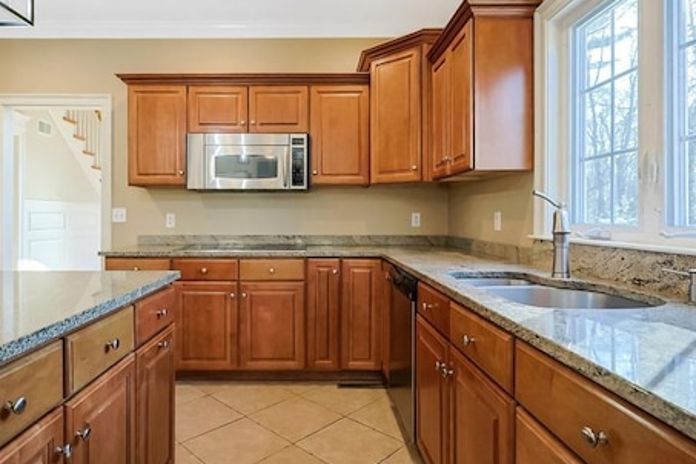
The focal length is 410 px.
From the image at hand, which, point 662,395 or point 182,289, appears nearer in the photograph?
point 662,395

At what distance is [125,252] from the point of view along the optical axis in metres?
2.70

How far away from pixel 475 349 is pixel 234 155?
230 cm

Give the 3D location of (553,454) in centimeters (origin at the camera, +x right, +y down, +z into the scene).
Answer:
(42, 46, 92)

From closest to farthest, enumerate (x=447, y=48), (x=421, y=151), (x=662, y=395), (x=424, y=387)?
(x=662, y=395), (x=424, y=387), (x=447, y=48), (x=421, y=151)

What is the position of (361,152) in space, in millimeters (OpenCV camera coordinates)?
(90, -612, 3152)

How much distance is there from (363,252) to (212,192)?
54.6 inches

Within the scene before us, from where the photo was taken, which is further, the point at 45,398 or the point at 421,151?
the point at 421,151

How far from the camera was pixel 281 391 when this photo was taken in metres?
2.75

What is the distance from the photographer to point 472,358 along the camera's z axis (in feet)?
4.38

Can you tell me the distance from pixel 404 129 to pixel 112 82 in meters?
2.43

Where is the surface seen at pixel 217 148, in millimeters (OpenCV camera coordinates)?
(-993, -634, 2983)

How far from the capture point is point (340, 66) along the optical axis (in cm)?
340

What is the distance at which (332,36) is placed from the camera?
3.36 meters

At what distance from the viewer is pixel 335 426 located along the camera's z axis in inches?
90.9

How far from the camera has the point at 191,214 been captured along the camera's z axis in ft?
10.9

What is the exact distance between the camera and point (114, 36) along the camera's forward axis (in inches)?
125

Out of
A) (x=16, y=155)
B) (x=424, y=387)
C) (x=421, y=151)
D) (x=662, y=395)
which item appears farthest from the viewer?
(x=16, y=155)

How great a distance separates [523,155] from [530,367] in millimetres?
1438

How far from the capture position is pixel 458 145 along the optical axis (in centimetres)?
233

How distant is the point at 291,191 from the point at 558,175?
1.90m

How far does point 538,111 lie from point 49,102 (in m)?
3.61
